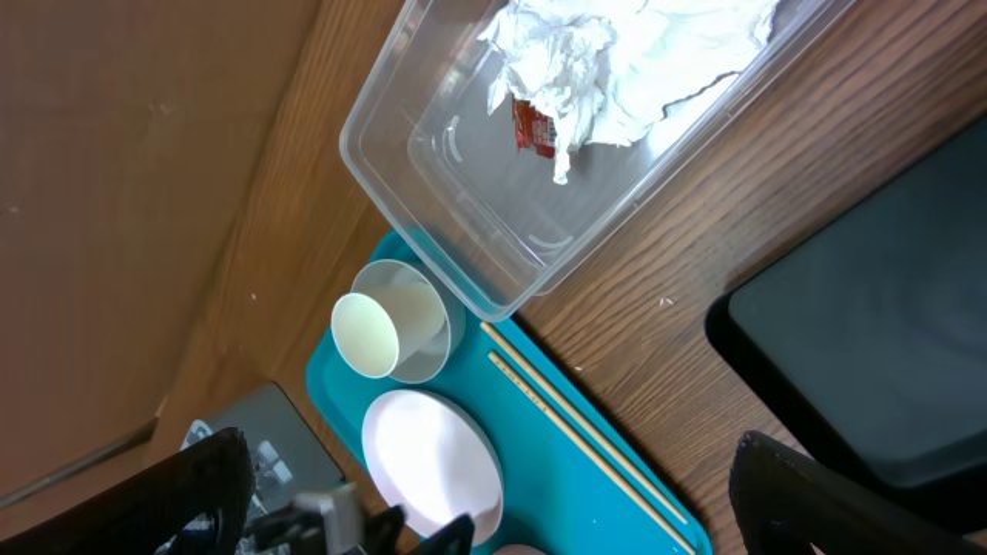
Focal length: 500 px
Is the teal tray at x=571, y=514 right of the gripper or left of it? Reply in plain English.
It's right for the teal tray at x=571, y=514.

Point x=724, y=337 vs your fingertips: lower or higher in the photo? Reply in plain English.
Point x=724, y=337 is higher in the photo.

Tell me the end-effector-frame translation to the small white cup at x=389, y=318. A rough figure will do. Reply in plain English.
It's 84 mm to the left, 131 mm down and 286 mm forward in the gripper's frame.

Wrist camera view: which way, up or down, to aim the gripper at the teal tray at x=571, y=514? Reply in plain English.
That's a move down.

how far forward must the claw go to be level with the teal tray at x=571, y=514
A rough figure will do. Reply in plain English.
Approximately 265 mm.

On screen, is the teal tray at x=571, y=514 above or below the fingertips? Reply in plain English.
In the camera image, the teal tray at x=571, y=514 is below the fingertips.

